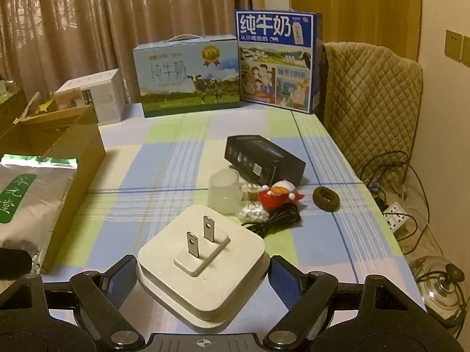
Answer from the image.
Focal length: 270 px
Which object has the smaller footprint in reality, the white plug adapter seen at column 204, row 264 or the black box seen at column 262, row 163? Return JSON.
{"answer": "white plug adapter"}

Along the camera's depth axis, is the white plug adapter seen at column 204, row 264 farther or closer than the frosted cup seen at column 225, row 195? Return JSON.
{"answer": "closer"}

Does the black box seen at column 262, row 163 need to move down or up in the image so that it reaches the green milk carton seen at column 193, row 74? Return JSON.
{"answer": "up"}

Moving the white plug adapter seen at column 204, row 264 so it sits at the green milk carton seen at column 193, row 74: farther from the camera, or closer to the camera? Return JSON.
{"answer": "farther"}

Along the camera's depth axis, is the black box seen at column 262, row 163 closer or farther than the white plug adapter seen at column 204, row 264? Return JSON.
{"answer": "farther"}

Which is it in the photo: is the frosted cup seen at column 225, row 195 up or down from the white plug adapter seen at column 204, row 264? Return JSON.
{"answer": "up"}

